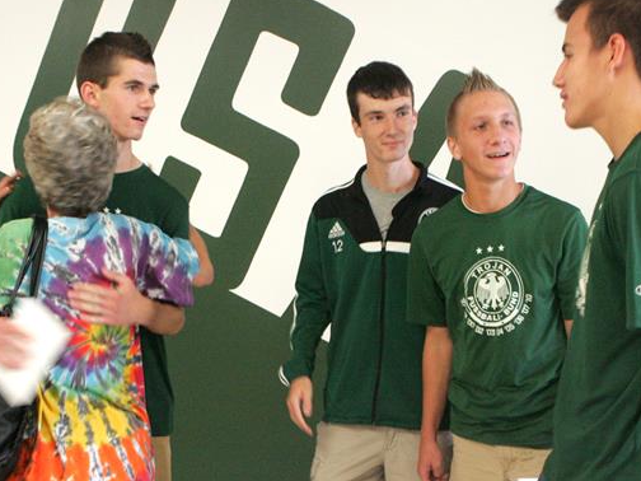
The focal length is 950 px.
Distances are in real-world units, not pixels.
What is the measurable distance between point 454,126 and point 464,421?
2.41ft

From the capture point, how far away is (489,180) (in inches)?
90.1

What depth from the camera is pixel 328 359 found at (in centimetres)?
250

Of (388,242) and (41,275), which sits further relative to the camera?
(388,242)

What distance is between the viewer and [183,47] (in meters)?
3.34

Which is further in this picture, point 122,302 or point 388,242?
point 388,242

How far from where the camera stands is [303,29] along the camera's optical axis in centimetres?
323

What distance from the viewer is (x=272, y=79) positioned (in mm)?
3259

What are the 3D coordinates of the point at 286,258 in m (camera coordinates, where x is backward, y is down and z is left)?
(-3.27, 0.06, 0.12)

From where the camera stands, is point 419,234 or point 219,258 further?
point 219,258

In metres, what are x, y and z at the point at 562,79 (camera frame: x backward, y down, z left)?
(-1.67, -0.28, -0.43)

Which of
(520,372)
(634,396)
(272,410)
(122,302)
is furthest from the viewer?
(272,410)

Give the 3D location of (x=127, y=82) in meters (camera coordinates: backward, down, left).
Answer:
(-2.28, -0.38, 0.46)

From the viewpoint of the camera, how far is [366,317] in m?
2.40

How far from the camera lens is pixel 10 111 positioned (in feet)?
11.5

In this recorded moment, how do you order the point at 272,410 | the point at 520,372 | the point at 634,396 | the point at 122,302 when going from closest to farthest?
the point at 634,396 → the point at 122,302 → the point at 520,372 → the point at 272,410

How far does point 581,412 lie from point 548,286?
678 mm

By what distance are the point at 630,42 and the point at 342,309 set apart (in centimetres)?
110

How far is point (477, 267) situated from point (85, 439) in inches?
38.9

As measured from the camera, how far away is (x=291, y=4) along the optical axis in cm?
324

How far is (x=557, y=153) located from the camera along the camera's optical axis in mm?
3009

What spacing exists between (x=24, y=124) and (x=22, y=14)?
0.40 meters

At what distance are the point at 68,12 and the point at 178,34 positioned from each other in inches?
17.6
